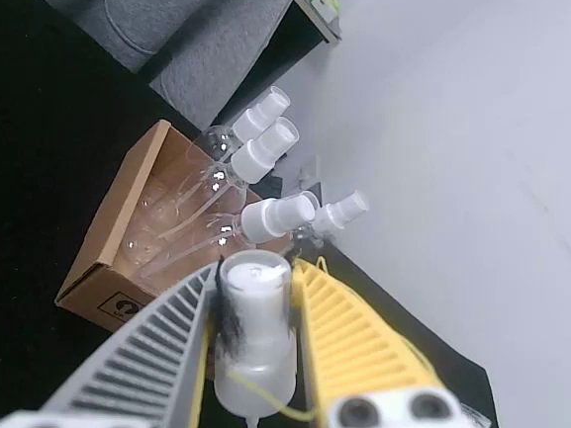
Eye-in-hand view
Of the spot at (x=420, y=401) and the wall near (x=493, y=168), the shallower in depth is the spot at (x=420, y=401).
The camera sees the spot at (x=226, y=195) at a depth of twenty-nine centimetres.
Measured from the camera, the farther of the spot at (x=308, y=132) and the spot at (x=10, y=12) is the spot at (x=308, y=132).
The image puts the spot at (x=36, y=225) at a depth of twenty-nine centimetres.
Looking through the camera, the spot at (x=463, y=87) is about one hundred four centimetres away.
